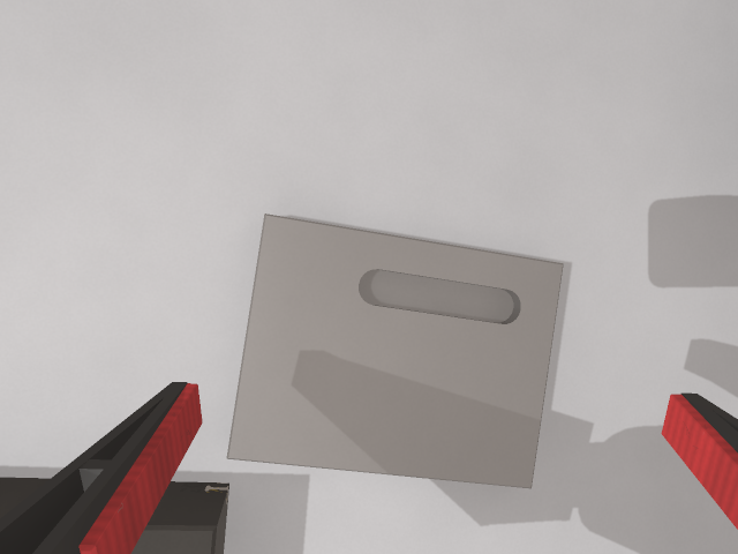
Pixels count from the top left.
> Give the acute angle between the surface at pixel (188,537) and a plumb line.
90 degrees
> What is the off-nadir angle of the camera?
9 degrees
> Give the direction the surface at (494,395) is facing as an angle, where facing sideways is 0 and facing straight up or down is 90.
90 degrees
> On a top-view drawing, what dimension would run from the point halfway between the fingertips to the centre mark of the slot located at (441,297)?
2.5cm
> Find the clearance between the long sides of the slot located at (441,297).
1.0cm
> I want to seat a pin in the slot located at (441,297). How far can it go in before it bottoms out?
0.5cm
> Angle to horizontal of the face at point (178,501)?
90 degrees
